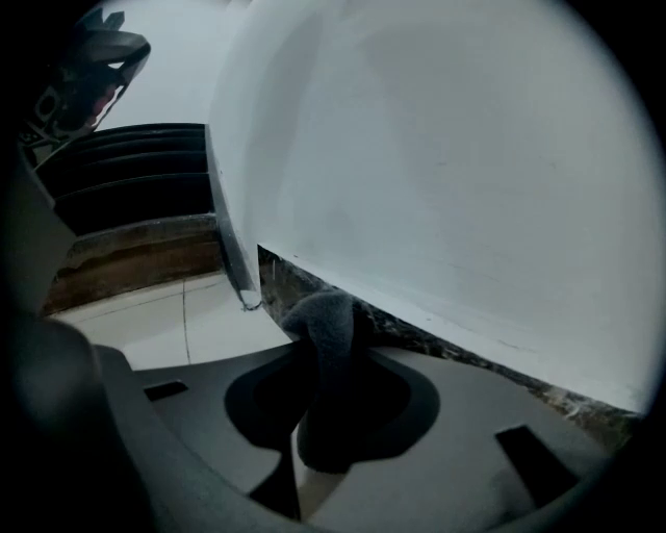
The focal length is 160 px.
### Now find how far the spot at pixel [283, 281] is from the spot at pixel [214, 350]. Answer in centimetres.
14.5

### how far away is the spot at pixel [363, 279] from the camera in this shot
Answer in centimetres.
12.7

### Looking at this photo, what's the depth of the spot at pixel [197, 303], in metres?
0.245

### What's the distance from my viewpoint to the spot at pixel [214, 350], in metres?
0.168

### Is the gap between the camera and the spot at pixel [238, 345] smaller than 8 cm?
No.

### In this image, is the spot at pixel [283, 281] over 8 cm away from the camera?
Yes.

